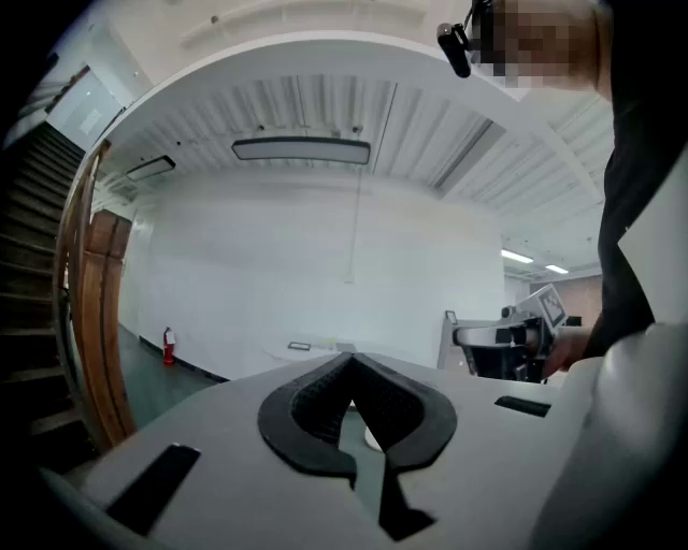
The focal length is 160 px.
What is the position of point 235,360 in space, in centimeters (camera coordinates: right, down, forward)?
(-112.8, 88.9, 136.8)

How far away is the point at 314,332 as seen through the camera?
144.8 centimetres

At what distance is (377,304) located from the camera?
1506mm

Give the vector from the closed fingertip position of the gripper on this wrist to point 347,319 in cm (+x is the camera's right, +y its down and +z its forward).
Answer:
(1.5, 36.8, 136.6)

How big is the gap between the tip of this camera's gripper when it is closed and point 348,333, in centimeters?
144.0

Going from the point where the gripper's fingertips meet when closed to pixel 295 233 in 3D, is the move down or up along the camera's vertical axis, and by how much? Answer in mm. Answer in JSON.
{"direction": "up", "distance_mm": 467}

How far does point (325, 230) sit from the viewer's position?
1579mm

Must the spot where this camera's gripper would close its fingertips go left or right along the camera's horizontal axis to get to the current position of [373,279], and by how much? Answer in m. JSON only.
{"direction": "right", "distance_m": 0.263}

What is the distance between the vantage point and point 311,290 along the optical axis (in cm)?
149.7

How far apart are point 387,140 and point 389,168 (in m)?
0.380

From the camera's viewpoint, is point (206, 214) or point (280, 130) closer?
point (280, 130)

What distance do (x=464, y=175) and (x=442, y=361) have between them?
1870 millimetres

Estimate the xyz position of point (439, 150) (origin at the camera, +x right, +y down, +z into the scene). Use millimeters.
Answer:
(909, -1203, 1211)

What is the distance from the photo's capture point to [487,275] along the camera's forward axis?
1.599 meters

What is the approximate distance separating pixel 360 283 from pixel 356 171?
129.5cm

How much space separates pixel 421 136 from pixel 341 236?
48.25 inches

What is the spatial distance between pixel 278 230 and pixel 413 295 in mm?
1511

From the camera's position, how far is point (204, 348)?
4.456 ft

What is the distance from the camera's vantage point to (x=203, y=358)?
1342 millimetres

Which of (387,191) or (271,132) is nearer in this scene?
(271,132)

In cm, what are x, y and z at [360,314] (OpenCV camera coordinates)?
(14.4, 37.4, 148.7)

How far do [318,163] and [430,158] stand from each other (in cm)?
121.7

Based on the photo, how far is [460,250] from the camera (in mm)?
1619

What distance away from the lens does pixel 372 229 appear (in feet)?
5.253

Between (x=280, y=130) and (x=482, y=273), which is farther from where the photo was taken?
(x=482, y=273)
